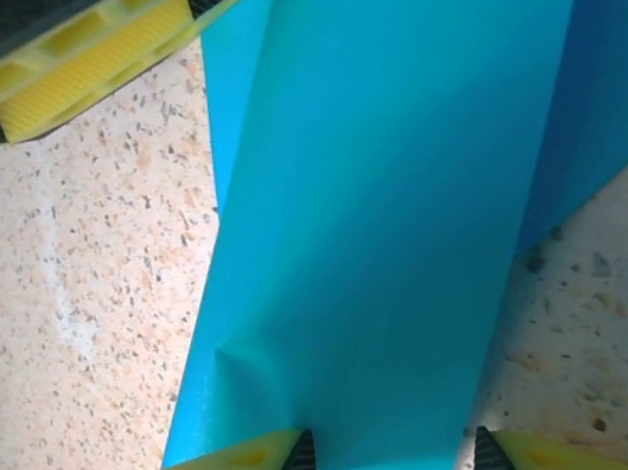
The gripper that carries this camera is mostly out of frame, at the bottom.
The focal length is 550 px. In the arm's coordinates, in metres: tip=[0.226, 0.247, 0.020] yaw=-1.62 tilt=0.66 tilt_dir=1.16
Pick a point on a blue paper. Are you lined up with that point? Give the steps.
Blue paper: pixel (415, 36)
Spot straight below the gripper: (418, 437)
Error right in the image ~ 0.001 m
Error up in the image ~ 0.068 m
Image right, in the arm's axes = (cos(yaw), sin(yaw)) = (cos(-1.62), sin(-1.62)) = (-0.049, -0.999)
Image up, in the arm's axes = (-sin(yaw), cos(yaw)) = (0.999, -0.049)
Move = error right * image right + error up * image up = 0.001 * (-0.049, -0.999) + 0.068 * (0.999, -0.049) = (0.068, -0.004) m
New position = tip + move = (0.226, 0.247) + (0.068, -0.004) = (0.294, 0.243) m
Distance to move = sqrt(0.068**2 + (-0.004)**2) = 0.068 m
Lined up (within 0.02 m)? 0.068 >= 0.02, so no
